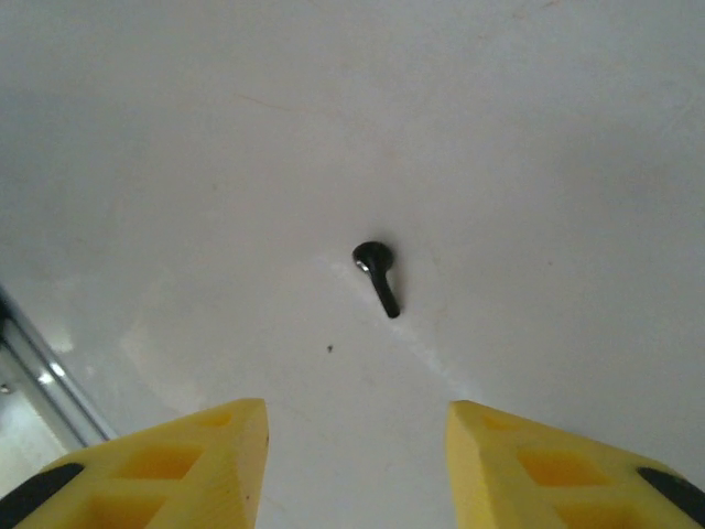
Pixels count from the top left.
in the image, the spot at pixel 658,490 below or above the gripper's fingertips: below
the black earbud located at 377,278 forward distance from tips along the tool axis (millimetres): 79
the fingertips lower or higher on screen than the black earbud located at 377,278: lower
